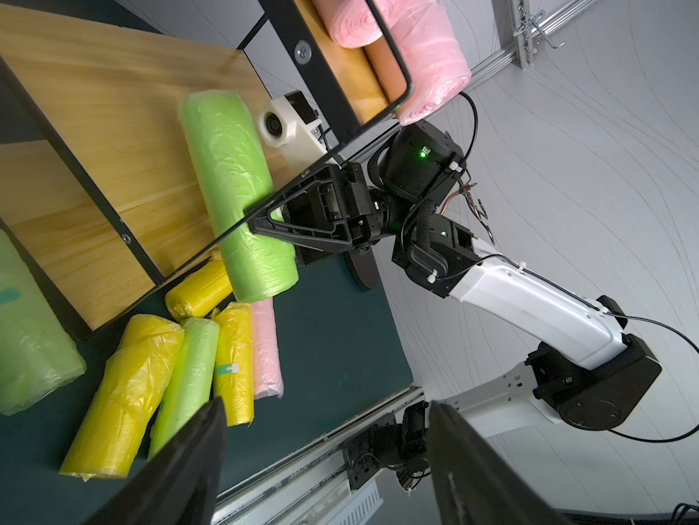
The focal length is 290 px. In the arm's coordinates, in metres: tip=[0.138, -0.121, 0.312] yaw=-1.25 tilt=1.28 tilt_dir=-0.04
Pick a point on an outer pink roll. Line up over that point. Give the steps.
Outer pink roll: at (267, 362)
Spot straight below the gripper: (68, 463)
Gap right in the image ≈ 0.174 m
Gap up in the image ≈ 0.116 m
Image right, in the arm's axes = (cos(yaw), sin(yaw)) = (cos(-1.25), sin(-1.25)) = (0.315, -0.949)
Image up, in the arm's axes = (-sin(yaw), cos(yaw)) = (0.949, 0.315)
Move = gap right · image right + gap up · image up = 0.174 · (0.315, -0.949) + 0.116 · (0.949, 0.315) = (0.165, -0.129) m
New position = tip + move = (0.138, -0.121) + (0.165, -0.129) = (0.303, -0.250) m
Length of the move = √(0.165² + (-0.129)²) = 0.209 m
Already lined up (within 0.02 m)? 0.209 ≥ 0.02, so no
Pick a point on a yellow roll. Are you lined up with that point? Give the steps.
Yellow roll: at (139, 367)
Spot straight below the gripper: (68, 463)
Gap right in the image ≈ 0.019 m
Gap up in the image ≈ 0.072 m
Image right, in the arm's axes = (cos(yaw), sin(yaw)) = (cos(-1.25), sin(-1.25)) = (0.315, -0.949)
Image up, in the arm's axes = (-sin(yaw), cos(yaw)) = (0.949, 0.315)
Move = gap right · image right + gap up · image up = 0.019 · (0.315, -0.949) + 0.072 · (0.949, 0.315) = (0.074, 0.005) m
New position = tip + move = (0.138, -0.121) + (0.074, 0.005) = (0.212, -0.116) m
Length of the move = √(0.074² + 0.005²) = 0.074 m
Lined up (within 0.02 m)? 0.074 ≥ 0.02, so no
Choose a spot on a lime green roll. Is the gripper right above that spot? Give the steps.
Lime green roll: at (19, 347)
Spot straight below the gripper: (68, 463)
Gap right in the image ≈ -0.069 m
Gap up in the image ≈ 0.066 m
Image right, in the arm's axes = (cos(yaw), sin(yaw)) = (cos(-1.25), sin(-1.25)) = (0.315, -0.949)
Image up, in the arm's axes = (-sin(yaw), cos(yaw)) = (0.949, 0.315)
Move = gap right · image right + gap up · image up = -0.069 · (0.315, -0.949) + 0.066 · (0.949, 0.315) = (0.041, 0.086) m
New position = tip + move = (0.138, -0.121) + (0.041, 0.086) = (0.179, -0.035) m
Length of the move = √(0.041² + 0.086²) = 0.095 m
Lined up (within 0.02 m)? 0.095 ≥ 0.02, so no
